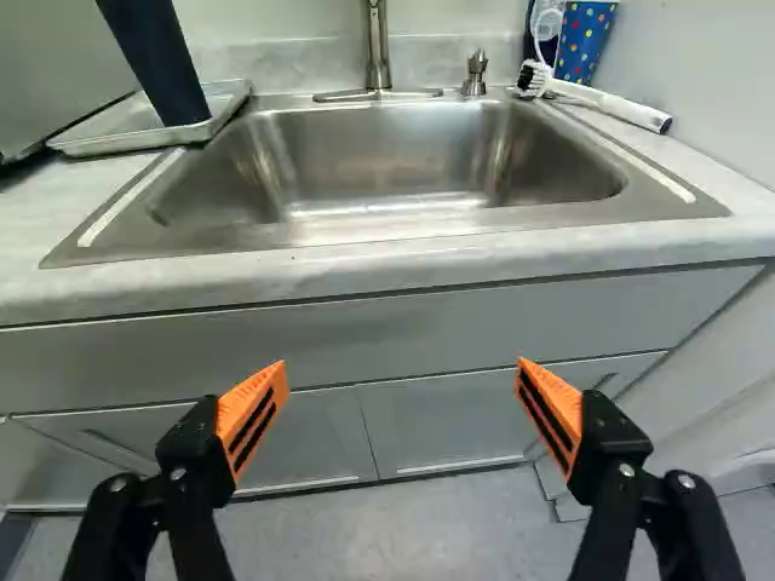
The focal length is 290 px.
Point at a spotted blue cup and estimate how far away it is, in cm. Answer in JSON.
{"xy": [587, 21], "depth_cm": 47.1}
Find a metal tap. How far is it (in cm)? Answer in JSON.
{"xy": [378, 87], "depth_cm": 55.4}
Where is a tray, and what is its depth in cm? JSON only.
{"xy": [141, 133], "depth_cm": 38.2}
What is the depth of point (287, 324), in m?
0.27
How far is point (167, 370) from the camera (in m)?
0.31
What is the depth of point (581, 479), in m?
0.12
